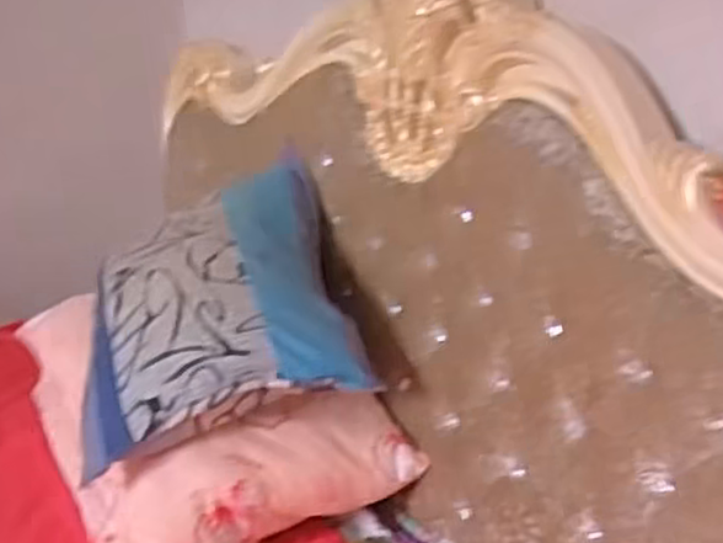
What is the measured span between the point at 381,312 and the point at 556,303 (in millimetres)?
360

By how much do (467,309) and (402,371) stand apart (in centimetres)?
17.4

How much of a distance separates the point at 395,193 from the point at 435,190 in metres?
0.105

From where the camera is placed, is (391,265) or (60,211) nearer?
(391,265)

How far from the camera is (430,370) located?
139.2cm

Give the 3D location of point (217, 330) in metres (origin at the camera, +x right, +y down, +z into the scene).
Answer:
(-0.209, 0.085, 1.333)

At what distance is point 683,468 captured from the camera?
3.315ft

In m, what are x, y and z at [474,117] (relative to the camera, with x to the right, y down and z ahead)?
(0.165, -0.226, 1.357)

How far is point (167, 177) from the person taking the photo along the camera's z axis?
92.05 inches

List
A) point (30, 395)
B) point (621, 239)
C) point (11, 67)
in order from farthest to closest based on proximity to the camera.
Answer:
point (11, 67) > point (30, 395) > point (621, 239)

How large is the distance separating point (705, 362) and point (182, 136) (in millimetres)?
1589

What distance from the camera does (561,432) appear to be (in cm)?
116.9

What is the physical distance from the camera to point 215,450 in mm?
1312

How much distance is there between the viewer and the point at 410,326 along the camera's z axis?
1.429 metres

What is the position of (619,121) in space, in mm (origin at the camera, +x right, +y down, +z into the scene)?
(317, -185, 1137)

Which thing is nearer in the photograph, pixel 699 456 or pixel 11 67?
pixel 699 456

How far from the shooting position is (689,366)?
1.019 metres

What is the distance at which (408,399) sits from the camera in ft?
4.691

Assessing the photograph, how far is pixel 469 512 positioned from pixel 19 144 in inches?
64.77

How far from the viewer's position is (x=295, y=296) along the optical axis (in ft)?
4.483

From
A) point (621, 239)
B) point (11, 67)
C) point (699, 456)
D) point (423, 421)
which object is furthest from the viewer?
point (11, 67)

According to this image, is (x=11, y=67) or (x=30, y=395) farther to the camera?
(x=11, y=67)

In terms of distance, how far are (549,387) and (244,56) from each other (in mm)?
1280
